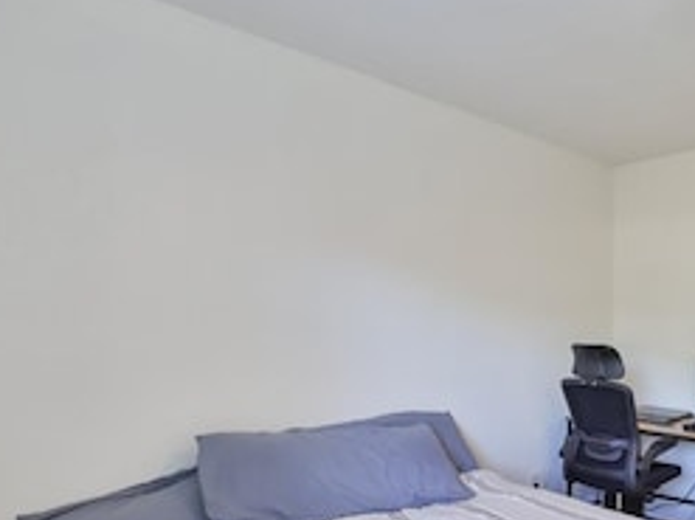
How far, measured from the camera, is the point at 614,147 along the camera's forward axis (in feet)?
12.2

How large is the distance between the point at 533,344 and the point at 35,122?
99.6 inches

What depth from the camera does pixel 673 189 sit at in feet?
12.2

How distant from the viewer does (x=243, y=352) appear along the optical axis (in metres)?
2.70

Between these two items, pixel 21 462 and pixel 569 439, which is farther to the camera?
pixel 569 439

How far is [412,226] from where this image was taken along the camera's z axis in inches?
125

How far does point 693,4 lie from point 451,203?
5.28 ft

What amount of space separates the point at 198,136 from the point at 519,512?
1.88 meters

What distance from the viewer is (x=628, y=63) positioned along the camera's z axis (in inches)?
99.6

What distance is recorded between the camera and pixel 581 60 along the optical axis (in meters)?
2.58

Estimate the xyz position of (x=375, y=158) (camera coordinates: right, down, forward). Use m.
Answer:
(0.20, -0.47, 3.09)

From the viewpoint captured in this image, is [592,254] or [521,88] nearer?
[521,88]

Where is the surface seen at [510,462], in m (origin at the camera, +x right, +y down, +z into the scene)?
(0.97, 1.19, 3.40)

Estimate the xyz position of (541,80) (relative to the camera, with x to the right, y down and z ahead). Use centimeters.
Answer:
(95, -85, 285)

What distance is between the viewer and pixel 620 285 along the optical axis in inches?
159

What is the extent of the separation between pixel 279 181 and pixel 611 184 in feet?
8.24

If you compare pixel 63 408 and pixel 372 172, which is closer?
pixel 63 408

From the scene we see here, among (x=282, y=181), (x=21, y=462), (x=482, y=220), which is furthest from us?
(x=482, y=220)

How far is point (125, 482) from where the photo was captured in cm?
245

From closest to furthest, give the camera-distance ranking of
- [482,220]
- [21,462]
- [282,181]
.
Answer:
1. [21,462]
2. [282,181]
3. [482,220]

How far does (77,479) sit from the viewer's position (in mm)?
2383

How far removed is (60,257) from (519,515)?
5.85ft

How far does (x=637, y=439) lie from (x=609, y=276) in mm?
1573
